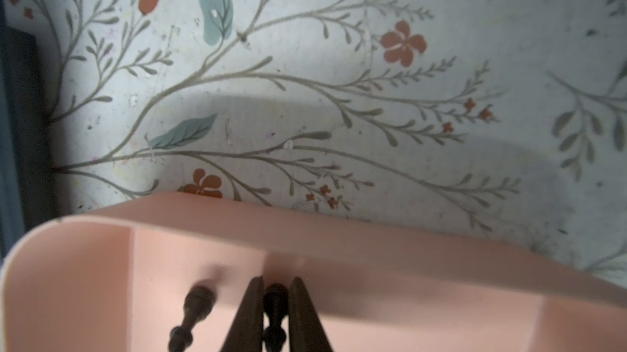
The side of the gripper that the pink tray at (x=432, y=303) is on is the right.
Aiming the tool tip at the black pawn at (x=276, y=291) without moving forward requires 0.1 centimetres right and 0.1 centimetres down.
